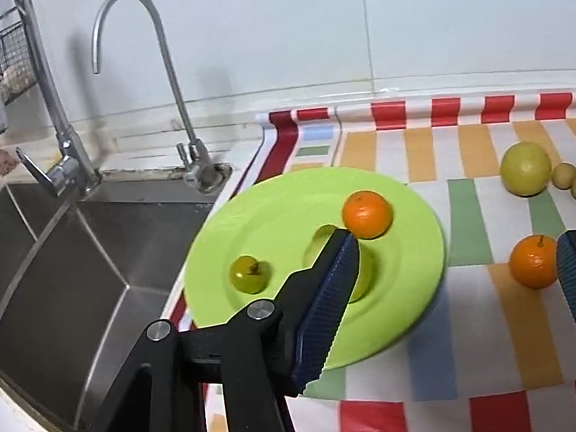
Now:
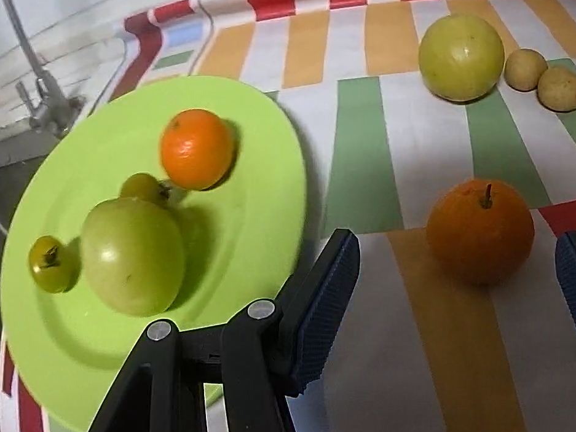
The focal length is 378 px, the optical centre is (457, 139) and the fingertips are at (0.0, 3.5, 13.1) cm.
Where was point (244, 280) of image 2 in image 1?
[406, 292]
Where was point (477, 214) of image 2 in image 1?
[535, 250]
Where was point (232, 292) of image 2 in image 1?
[398, 297]
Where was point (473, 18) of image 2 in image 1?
[533, 145]
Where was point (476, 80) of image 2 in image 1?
[534, 183]
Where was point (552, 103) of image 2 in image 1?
out of view
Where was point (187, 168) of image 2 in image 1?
[365, 225]
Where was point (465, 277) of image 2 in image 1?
[526, 284]
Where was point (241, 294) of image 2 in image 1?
[405, 300]
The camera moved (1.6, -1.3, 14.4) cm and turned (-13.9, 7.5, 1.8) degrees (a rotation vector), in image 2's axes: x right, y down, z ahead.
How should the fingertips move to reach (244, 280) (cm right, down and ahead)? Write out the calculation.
In image 1: (406, 292)
Lens distortion: too large to triangulate
Estimated depth: about 12.1 cm
Right of the camera: about -8.2 cm
Down from the camera: about 5.4 cm
From the fingertips = (right, down, depth) - fingertips = (-8.2, 5.4, 12.1) - (0.0, 3.5, 13.1) = (-8.2, 1.9, -1.0) cm
Between the fingers? no
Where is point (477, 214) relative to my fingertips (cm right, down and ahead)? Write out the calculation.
In image 1: (535, 250)
Lens distortion: too large to triangulate
Estimated depth: about 12.9 cm
Right of the camera = (x - centre x) * depth / focal length = (477 - 457) * 12.9 / 378 = 0.7 cm
Down from the camera = (y - centre y) * depth / focal length = (214 - 139) * 12.9 / 378 = 2.6 cm
From the fingertips = (right, down, depth) - fingertips = (0.7, 2.6, 12.9) - (0.0, 3.5, 13.1) = (0.7, -0.9, -0.2) cm
Between the fingers? yes
